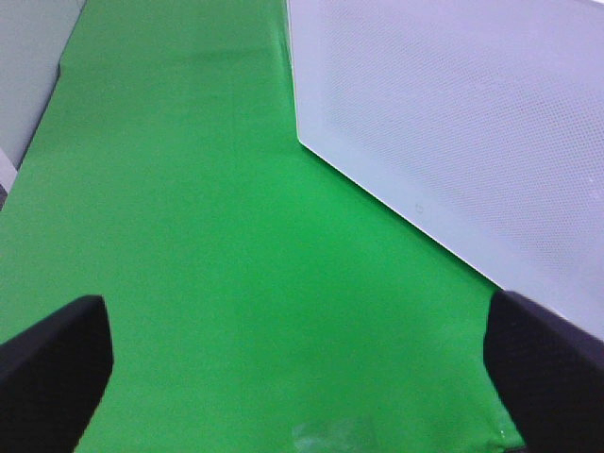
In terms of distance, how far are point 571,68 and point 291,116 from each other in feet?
1.210

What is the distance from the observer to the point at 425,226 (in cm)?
43.1

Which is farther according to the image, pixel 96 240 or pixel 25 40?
pixel 25 40

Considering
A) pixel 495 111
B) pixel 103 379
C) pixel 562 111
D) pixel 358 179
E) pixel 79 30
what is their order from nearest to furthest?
1. pixel 103 379
2. pixel 562 111
3. pixel 495 111
4. pixel 358 179
5. pixel 79 30

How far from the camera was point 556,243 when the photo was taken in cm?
32.2

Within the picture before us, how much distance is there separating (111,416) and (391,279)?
0.802 ft

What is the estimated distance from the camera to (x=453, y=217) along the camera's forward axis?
39.3 cm

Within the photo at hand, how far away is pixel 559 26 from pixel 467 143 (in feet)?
0.342

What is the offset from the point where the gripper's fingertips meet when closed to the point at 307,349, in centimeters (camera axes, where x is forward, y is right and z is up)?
(24.9, 0.6, -8.2)

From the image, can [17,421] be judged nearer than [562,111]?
Yes

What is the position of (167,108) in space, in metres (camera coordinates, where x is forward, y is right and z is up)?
(0.617, -0.175, 0.129)

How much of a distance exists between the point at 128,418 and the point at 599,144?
356 millimetres

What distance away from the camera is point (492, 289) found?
0.400m

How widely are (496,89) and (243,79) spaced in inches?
16.54

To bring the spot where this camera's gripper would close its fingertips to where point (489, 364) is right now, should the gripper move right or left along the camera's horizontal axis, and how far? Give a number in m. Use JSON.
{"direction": "right", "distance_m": 0.049}

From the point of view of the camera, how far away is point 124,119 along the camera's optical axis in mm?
605

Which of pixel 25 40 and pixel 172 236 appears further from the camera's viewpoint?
pixel 25 40

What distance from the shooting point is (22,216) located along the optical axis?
49.5cm

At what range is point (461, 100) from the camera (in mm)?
325

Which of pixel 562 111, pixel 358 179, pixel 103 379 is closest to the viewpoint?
pixel 103 379

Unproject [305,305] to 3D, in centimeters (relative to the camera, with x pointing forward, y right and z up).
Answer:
(39.8, 0.4, -8.5)

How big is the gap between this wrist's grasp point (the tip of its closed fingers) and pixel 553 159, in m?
0.240

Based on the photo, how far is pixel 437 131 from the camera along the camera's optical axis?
0.357m

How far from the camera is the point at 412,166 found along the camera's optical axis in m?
0.402

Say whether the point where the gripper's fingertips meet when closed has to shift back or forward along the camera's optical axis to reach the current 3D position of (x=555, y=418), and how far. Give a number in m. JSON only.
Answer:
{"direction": "back", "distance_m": 0.027}

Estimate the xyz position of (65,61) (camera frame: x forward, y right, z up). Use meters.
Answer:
(0.716, -0.357, 0.220)

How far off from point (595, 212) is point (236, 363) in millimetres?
270
